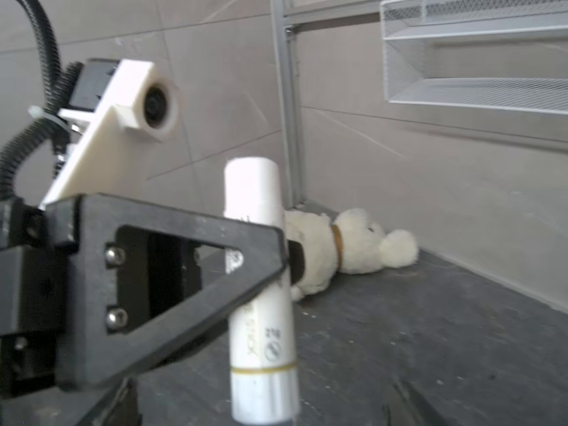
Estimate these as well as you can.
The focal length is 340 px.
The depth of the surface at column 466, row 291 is 57cm.
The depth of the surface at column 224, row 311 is 12cm.
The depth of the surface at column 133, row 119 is 16cm.
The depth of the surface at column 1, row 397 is 10cm.
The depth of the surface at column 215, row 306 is 12cm.
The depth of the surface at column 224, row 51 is 71cm.
